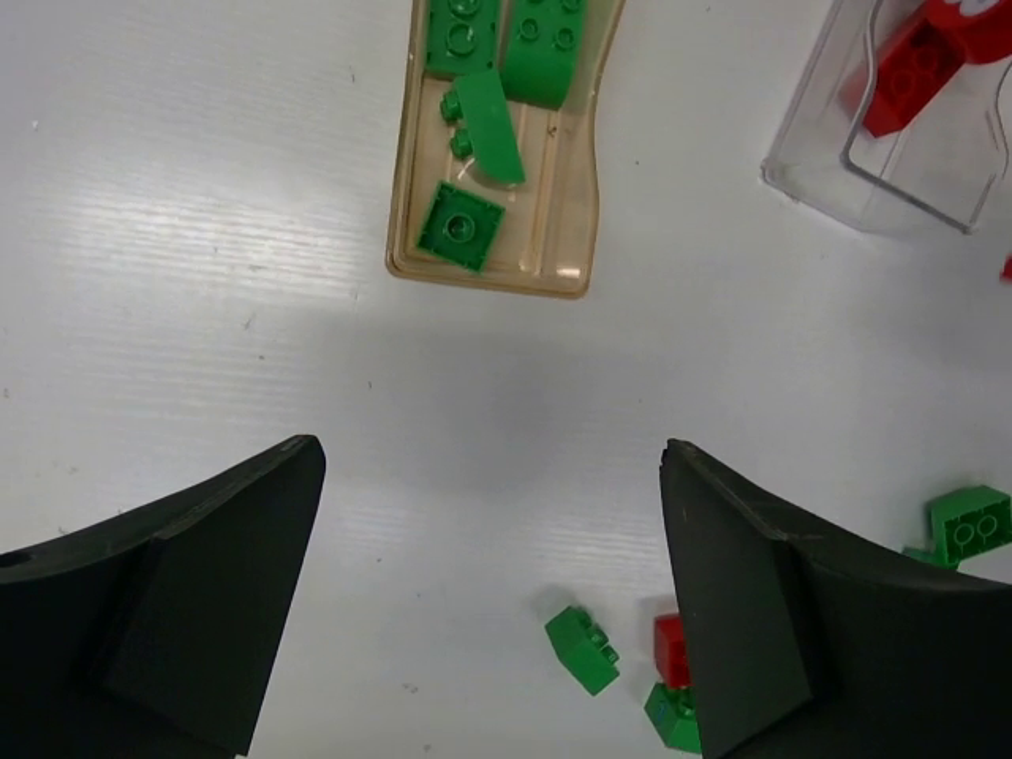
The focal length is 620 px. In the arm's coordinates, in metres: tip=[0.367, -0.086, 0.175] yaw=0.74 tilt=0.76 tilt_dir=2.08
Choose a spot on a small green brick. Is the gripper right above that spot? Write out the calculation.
Small green brick: at (971, 517)
Where the gripper would land: (426, 370)
Offset right in the picture ≈ 0.317 m
Offset up in the picture ≈ -0.092 m
Picture right, in the arm's axes = (cos(yaw), sin(yaw)) = (cos(0.74), sin(0.74)) = (0.738, 0.674)
Picture up, in the arm's axes = (-sin(yaw), cos(yaw)) = (-0.674, 0.738)
Move = offset right × picture right + offset up × picture up = 0.317 × (0.738, 0.674) + (-0.092) × (-0.674, 0.738) = (0.296, 0.146) m
Target = tip + move = (0.367, -0.086) + (0.296, 0.146) = (0.663, 0.060) m
Distance to move = √(0.296² + 0.146²) = 0.330 m
Lined up (within 0.02 m)? 0.330 ≥ 0.02, so no
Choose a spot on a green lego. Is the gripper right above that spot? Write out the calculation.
Green lego: at (581, 647)
Where the gripper would land: (426, 370)
Offset right in the picture ≈ 0.075 m
Offset up in the picture ≈ -0.142 m
Picture right, in the arm's axes = (cos(yaw), sin(yaw)) = (cos(0.74), sin(0.74)) = (0.738, 0.674)
Picture up, in the arm's axes = (-sin(yaw), cos(yaw)) = (-0.674, 0.738)
Move = offset right × picture right + offset up × picture up = 0.075 × (0.738, 0.674) + (-0.142) × (-0.674, 0.738) = (0.151, -0.054) m
Target = tip + move = (0.367, -0.086) + (0.151, -0.054) = (0.518, -0.140) m
Distance to move = √(0.151² + (-0.054)²) = 0.160 m
Lined up (within 0.02 m)? 0.160 ≥ 0.02, so no
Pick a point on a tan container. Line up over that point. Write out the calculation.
Tan container: at (543, 252)
Where the gripper would land: (426, 370)
Offset right in the picture ≈ 0.058 m
Offset up in the picture ≈ 0.058 m
Picture right, in the arm's axes = (cos(yaw), sin(yaw)) = (cos(0.74), sin(0.74)) = (0.738, 0.674)
Picture up, in the arm's axes = (-sin(yaw), cos(yaw)) = (-0.674, 0.738)
Move = offset right × picture right + offset up × picture up = 0.058 × (0.738, 0.674) + 0.058 × (-0.674, 0.738) = (0.004, 0.082) m
Target = tip + move = (0.367, -0.086) + (0.004, 0.082) = (0.371, -0.004) m
Distance to move = √(0.004² + 0.082²) = 0.082 m
Lined up before moving (within 0.02 m)? 0.082 ≥ 0.02, so no
